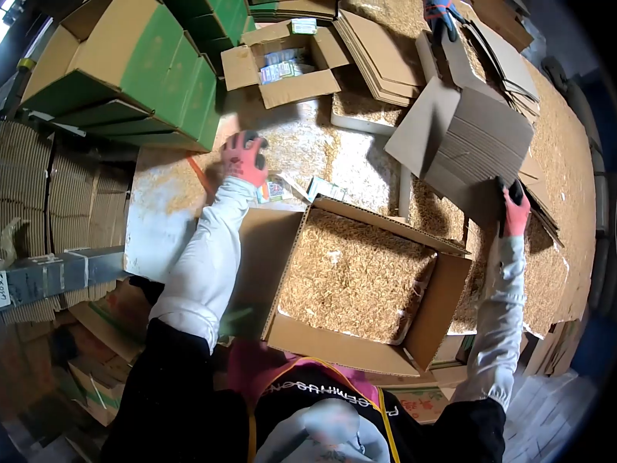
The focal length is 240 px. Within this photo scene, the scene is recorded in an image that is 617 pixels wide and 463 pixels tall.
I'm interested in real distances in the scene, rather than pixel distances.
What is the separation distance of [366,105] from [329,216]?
0.33 m

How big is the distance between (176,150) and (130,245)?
1.055 ft

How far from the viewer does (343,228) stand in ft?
1.24

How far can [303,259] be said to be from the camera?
0.37 metres

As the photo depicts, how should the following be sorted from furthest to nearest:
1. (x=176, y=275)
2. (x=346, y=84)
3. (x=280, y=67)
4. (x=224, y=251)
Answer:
(x=280, y=67), (x=346, y=84), (x=224, y=251), (x=176, y=275)

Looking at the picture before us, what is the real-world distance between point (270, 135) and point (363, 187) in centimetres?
27.1

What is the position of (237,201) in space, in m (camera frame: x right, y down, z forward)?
(-0.124, -0.052, 0.401)

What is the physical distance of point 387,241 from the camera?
0.37m

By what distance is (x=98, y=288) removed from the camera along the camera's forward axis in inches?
23.84

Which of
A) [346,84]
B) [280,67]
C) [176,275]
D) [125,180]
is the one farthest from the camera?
[125,180]

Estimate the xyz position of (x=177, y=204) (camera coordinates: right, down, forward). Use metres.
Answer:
(-0.348, -0.072, 0.563)

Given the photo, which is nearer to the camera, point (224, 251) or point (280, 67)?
point (224, 251)

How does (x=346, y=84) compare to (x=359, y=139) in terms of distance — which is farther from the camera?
(x=359, y=139)

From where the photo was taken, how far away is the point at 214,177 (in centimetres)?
59.1

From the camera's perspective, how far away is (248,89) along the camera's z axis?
21.56 inches

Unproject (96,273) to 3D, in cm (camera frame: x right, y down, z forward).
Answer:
(-55.6, 11.9, 43.3)

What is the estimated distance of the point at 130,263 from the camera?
56.3 cm

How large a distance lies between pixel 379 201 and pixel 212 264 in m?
0.43

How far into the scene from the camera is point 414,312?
37.9cm

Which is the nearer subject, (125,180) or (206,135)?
(206,135)

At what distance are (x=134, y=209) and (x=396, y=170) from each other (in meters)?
0.75

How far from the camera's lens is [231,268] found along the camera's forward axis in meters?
0.35

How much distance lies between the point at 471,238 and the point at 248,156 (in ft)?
1.85
